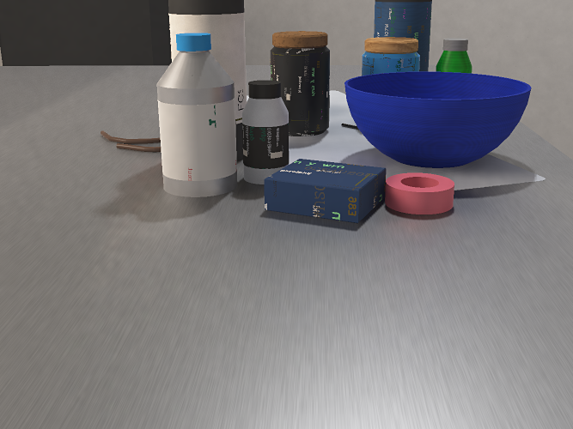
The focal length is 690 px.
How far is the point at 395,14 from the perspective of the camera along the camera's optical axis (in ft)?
2.951

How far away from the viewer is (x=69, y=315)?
404 mm

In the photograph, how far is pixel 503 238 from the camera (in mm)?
511

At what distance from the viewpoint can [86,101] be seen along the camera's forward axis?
42.20 inches

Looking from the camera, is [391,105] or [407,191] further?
[391,105]

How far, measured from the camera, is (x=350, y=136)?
32.58 inches

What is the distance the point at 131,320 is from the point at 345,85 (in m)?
0.390

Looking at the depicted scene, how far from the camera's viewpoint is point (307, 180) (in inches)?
22.08

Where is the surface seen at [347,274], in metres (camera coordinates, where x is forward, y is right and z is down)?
(0.454, 0.040, 0.039)

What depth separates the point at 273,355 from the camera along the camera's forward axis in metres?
0.359

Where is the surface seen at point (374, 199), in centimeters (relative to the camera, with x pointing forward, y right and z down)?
(57.7, 7.4, -1.3)

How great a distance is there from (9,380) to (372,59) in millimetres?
620

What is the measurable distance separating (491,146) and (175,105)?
30.6 centimetres

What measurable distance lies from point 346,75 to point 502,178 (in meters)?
0.712

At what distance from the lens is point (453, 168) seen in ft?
2.268

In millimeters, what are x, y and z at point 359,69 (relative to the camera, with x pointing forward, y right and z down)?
(1393, 148, -292)

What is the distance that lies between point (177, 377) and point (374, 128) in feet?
1.289

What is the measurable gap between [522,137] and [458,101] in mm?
235

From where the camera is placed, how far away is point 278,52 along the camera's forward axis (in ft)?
2.632
